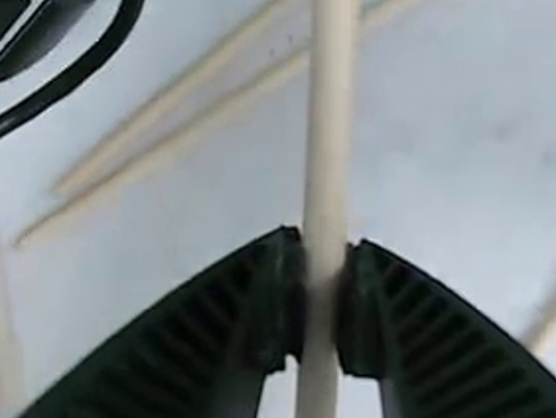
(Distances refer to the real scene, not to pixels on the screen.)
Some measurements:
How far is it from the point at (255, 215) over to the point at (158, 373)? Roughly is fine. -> 144 millimetres
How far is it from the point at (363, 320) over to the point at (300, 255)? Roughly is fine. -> 19 millimetres
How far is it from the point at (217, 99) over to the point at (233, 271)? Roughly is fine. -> 141 millimetres
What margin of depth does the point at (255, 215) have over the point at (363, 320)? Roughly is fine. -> 127 millimetres
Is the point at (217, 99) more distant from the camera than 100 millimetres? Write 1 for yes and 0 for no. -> 1
